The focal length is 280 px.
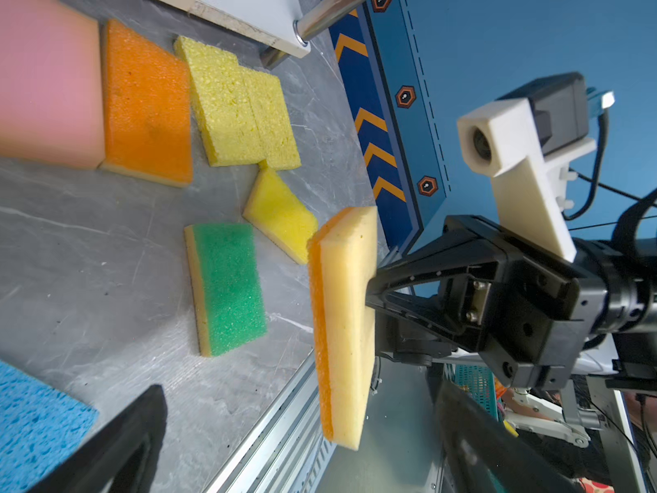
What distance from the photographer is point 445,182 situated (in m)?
0.665

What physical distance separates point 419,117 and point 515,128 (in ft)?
1.838

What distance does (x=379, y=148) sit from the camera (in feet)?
2.301

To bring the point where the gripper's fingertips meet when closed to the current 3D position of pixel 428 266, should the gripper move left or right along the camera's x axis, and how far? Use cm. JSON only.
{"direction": "right", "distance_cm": 7.1}

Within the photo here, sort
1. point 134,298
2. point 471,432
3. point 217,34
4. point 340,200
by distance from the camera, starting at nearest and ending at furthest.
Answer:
point 471,432
point 134,298
point 217,34
point 340,200

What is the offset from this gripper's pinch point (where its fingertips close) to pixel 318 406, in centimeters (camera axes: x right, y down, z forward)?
(-0.5, 15.7, 29.1)

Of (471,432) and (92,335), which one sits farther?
(92,335)

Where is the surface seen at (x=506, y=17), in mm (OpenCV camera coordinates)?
(324, -394, 534)

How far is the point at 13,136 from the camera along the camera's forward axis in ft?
0.463

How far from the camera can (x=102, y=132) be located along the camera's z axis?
7.05 inches

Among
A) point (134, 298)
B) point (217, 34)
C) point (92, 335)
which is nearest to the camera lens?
point (92, 335)

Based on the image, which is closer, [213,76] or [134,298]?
[134,298]

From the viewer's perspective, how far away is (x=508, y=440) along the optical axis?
72mm

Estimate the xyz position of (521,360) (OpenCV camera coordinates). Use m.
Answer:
(0.104, 0.058, 0.162)

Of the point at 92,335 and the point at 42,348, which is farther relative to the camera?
the point at 92,335

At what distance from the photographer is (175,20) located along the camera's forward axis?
10.83 inches

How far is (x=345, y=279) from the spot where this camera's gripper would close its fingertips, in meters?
0.051

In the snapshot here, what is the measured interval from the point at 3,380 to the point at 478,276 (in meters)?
0.272

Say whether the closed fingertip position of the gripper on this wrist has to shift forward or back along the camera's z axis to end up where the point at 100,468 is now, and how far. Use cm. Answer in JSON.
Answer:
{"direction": "back", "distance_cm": 3.4}

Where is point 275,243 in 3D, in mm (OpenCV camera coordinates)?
(-70, -5, 351)

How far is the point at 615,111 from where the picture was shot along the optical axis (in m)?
0.518

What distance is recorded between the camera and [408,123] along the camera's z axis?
0.657 m

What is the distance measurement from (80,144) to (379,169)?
634 mm

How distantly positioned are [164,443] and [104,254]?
14.9cm

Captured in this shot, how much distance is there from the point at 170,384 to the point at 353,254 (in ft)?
0.668

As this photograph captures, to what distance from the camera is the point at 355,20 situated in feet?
2.089

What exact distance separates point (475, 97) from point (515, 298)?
1.827 ft
